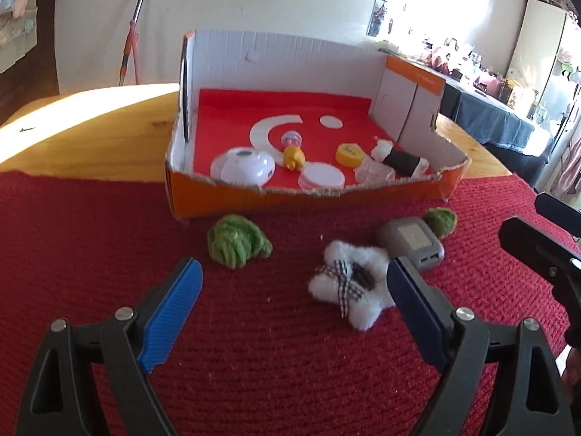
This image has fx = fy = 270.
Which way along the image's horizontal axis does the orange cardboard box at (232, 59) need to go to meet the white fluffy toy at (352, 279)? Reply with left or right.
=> right
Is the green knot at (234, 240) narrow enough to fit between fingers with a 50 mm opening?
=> yes
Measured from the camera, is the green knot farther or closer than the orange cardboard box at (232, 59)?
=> closer
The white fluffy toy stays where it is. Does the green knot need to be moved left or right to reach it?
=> right
